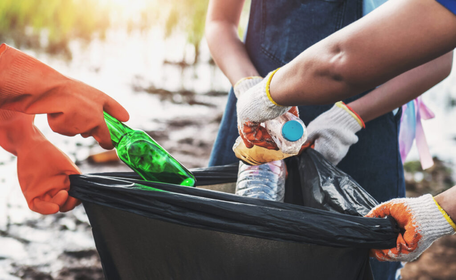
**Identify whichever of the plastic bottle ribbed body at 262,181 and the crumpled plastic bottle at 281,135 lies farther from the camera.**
It would be the plastic bottle ribbed body.

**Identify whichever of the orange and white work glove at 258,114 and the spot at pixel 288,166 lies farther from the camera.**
It would be the spot at pixel 288,166.

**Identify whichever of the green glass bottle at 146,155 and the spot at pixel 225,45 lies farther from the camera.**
It would be the spot at pixel 225,45.

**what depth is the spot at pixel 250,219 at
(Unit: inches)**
It's about 32.6 inches away.

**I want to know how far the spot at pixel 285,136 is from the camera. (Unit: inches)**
35.9 inches.

